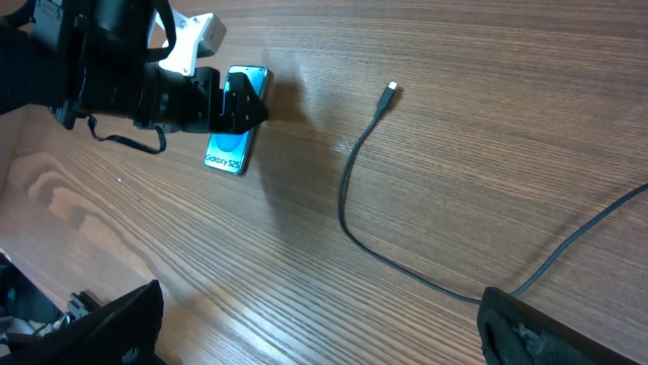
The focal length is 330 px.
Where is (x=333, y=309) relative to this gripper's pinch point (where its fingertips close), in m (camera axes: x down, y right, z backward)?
(0.102, 0.014, -0.255)

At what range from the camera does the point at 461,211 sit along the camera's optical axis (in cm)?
30.8

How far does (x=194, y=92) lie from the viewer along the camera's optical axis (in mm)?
340

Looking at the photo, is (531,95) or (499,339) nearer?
(499,339)

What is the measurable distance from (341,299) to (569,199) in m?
0.23

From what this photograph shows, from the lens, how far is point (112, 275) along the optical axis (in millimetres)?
520

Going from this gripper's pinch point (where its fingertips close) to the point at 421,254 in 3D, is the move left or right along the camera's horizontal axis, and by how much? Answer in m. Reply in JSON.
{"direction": "right", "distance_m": 0.098}

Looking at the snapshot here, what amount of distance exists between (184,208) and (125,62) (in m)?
0.24

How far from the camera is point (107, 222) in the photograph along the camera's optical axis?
54.2 centimetres

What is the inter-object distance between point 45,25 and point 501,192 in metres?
0.39

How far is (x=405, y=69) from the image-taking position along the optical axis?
0.35 m

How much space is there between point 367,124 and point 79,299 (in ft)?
1.73

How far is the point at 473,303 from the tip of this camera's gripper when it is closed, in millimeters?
253

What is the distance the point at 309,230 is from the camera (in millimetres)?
376

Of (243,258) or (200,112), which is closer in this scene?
(200,112)

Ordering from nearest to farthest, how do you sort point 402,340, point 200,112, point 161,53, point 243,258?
point 161,53
point 402,340
point 200,112
point 243,258

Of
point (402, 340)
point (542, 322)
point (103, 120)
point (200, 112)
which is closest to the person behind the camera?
point (542, 322)

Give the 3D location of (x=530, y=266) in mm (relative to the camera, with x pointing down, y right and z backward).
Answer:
(72, 179, -279)

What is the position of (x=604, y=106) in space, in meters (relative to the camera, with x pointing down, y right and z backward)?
(-0.062, 0.237, -0.270)

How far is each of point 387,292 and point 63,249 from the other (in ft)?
1.95

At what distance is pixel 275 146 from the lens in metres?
0.41

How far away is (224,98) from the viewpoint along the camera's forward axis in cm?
35.2

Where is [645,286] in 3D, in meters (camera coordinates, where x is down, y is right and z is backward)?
(0.079, 0.244, -0.245)

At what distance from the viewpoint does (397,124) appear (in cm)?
34.7

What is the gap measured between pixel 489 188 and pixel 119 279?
536mm

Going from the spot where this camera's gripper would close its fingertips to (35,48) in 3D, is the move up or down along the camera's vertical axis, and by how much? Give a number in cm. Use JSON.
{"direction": "up", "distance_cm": 12.4}
